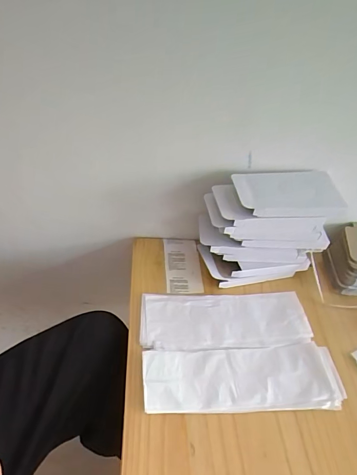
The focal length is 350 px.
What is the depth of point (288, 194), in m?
0.493
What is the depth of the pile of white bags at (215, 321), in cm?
52.4
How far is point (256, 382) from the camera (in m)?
0.459
